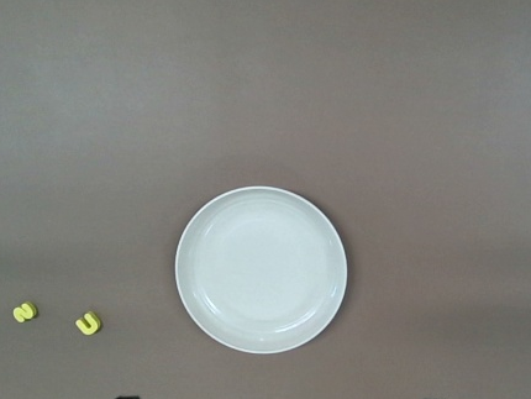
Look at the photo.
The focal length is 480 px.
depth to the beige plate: 0.573 m
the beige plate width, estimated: 0.201 m
